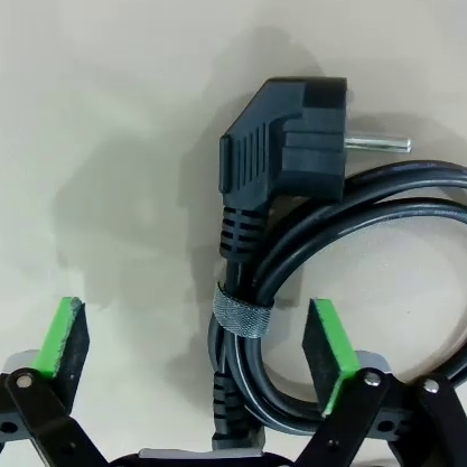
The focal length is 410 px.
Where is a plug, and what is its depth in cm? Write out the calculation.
Location: (287, 142)
Edges: (250, 103), (316, 198)
Apparent size = √((316 − 250)² + (198 − 103)²) = 116 px
Physical size ≈ 3.3 cm
Distance = focal length × physical size ÷ apparent size = 410 × 3.3 ÷ 116 = 11.7 cm
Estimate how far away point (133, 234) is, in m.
0.148
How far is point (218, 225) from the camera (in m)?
0.145
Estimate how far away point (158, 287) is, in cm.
15.5
